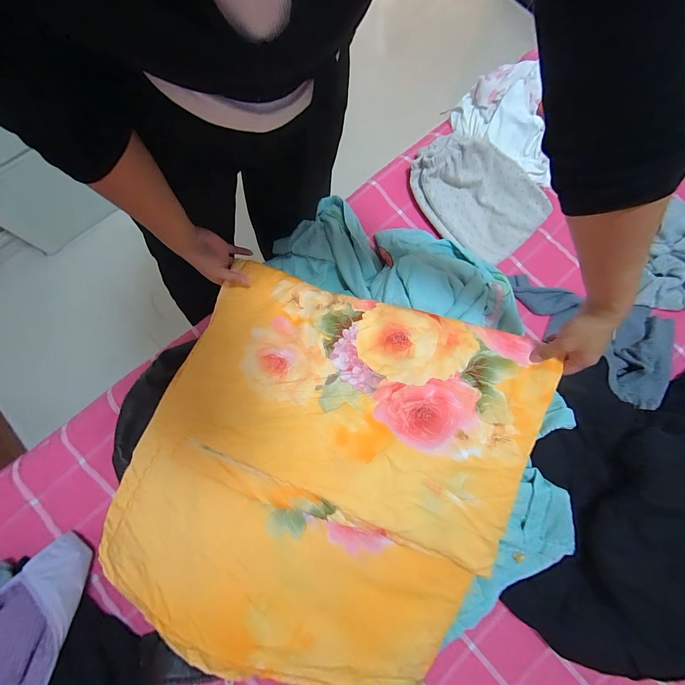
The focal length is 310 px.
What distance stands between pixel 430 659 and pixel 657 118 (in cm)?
70.6

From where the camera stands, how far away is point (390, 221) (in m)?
0.745

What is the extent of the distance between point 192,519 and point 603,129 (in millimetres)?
669

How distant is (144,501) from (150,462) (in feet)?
0.188

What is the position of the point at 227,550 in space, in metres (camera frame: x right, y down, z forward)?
(-0.170, 0.307, 0.463)

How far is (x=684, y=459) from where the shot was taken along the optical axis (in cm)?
49.7

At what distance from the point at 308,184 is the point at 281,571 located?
632mm

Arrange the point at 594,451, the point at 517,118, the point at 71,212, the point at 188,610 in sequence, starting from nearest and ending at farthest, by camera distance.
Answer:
1. the point at 188,610
2. the point at 594,451
3. the point at 517,118
4. the point at 71,212

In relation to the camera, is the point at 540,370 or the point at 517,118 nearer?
the point at 540,370

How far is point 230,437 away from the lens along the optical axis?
0.457 metres

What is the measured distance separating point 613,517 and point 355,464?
0.432m

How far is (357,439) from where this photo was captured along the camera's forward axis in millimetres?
491

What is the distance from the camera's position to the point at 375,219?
0.743 m

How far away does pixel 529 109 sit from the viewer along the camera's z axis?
72.7 cm

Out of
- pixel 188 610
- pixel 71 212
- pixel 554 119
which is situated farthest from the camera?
pixel 71 212

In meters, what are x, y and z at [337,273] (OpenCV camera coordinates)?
(-0.012, -0.149, 0.675)

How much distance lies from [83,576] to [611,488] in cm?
88.4

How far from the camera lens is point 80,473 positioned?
1.964 ft

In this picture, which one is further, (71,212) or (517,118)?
(71,212)

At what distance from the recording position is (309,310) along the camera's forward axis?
0.579 metres

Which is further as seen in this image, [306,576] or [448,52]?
[448,52]

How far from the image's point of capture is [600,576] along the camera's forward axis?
1.701 ft

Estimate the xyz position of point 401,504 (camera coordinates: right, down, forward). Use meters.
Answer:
(0.088, 0.240, 0.464)
